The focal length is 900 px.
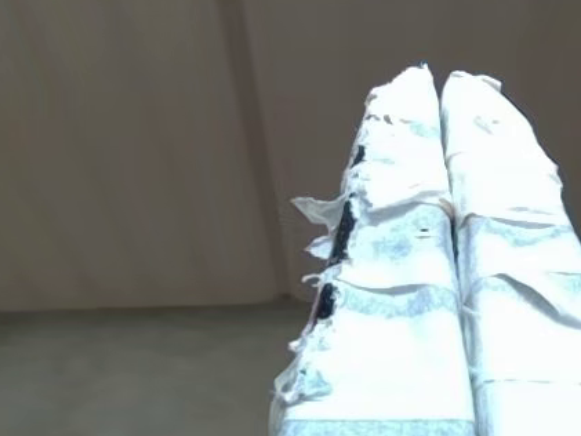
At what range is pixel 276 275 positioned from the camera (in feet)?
2.233

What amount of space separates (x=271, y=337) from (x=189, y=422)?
0.312 feet

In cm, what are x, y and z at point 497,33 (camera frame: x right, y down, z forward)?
(10.2, -9.1, 43.1)

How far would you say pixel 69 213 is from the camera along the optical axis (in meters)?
0.593

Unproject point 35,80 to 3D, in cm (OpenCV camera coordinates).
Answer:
(-13.0, -7.1, 46.9)

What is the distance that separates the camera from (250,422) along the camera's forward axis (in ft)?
2.404

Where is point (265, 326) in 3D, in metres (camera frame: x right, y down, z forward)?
(-0.019, 0.090, 0.771)

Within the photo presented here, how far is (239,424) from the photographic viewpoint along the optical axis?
732mm

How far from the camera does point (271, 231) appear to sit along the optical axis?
61.6 centimetres

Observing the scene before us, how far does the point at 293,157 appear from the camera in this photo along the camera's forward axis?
53.2 centimetres

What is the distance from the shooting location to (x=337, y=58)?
449 mm

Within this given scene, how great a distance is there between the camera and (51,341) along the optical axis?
0.780 metres

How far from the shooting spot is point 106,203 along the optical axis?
1.908ft
